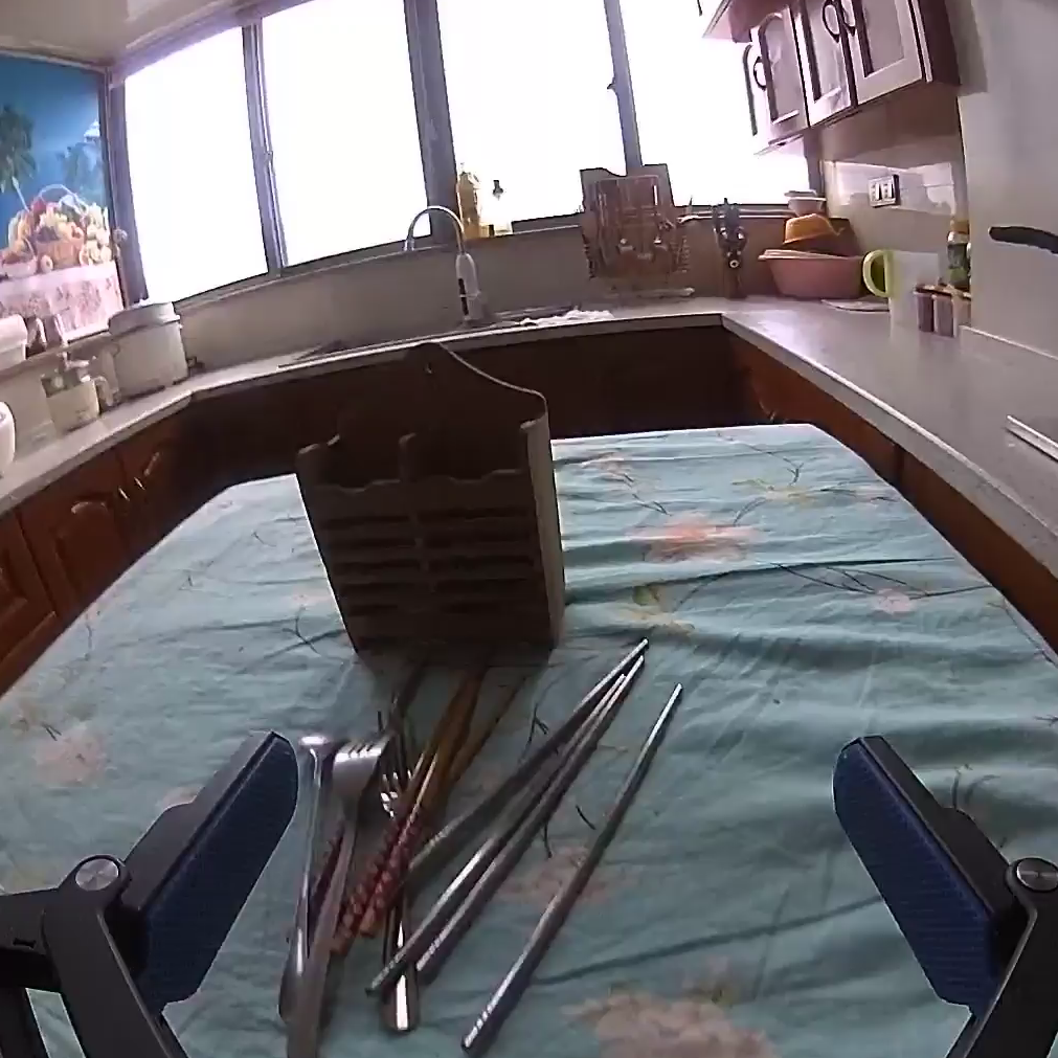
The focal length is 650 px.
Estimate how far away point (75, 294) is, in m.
1.721
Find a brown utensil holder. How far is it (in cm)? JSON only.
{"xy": [429, 500], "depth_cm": 36.1}
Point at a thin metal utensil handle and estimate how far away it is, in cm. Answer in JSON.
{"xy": [510, 992], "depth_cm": 19.0}
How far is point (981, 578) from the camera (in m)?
0.375
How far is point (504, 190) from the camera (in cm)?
193.8
